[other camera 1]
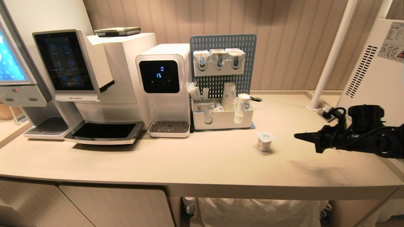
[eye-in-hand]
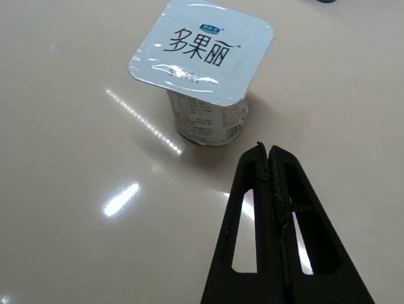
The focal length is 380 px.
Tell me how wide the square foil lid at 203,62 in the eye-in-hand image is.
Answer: 6.4 cm
